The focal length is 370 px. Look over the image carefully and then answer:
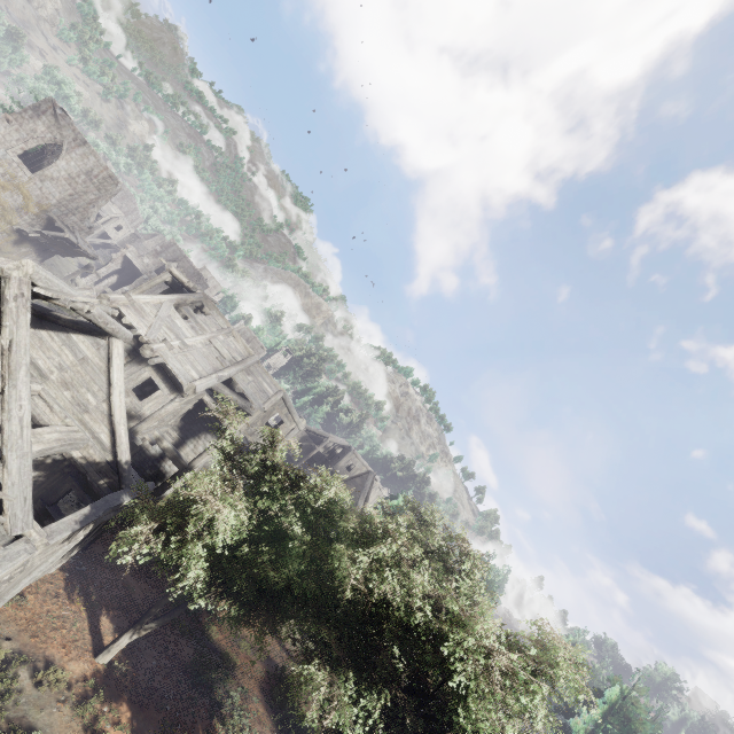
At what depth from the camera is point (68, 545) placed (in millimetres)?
9367

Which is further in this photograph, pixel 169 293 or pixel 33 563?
pixel 169 293

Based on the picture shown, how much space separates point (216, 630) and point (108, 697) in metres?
6.86

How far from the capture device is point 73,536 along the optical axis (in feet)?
29.0

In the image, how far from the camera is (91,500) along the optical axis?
11.4m

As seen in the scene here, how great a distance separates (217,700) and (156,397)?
35.1ft

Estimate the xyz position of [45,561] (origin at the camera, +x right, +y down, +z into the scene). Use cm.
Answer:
(-797, 482, 909)

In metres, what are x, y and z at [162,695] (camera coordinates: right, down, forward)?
(-5.60, 9.00, 10.05)

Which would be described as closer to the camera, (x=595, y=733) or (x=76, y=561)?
(x=76, y=561)

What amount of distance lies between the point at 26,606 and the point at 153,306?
11.3 metres

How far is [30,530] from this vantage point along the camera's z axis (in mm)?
7398

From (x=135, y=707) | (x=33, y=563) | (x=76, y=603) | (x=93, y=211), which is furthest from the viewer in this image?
(x=93, y=211)

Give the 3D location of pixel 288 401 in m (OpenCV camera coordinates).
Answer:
(-4.56, 2.03, 21.28)

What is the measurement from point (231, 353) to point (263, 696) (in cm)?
1446

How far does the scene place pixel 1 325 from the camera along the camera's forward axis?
24.2 feet

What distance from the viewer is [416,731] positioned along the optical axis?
24.5 feet

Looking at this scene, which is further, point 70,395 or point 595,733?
point 595,733

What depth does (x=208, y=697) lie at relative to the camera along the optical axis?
11203mm

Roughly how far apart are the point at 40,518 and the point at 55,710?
5.35 m

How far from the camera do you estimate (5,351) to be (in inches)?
289

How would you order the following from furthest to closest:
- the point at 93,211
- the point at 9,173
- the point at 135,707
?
the point at 93,211 → the point at 9,173 → the point at 135,707

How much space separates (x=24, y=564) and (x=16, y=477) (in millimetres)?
1771

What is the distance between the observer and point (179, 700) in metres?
10.3
